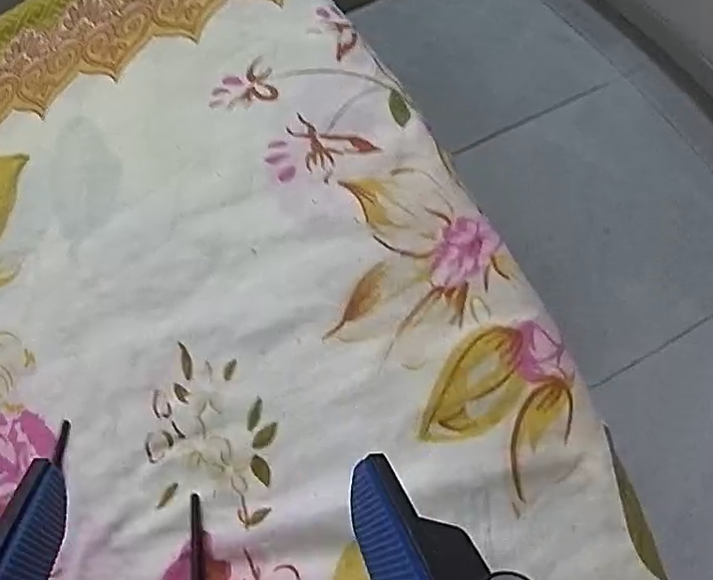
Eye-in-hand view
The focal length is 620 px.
distance to pixel (46, 358) minus distance to pixel (614, 560):
10 centimetres
larger camera distance pixel (168, 174) or pixel (24, 105):
pixel (24, 105)
distance from camera to pixel (526, 569):
19 centimetres
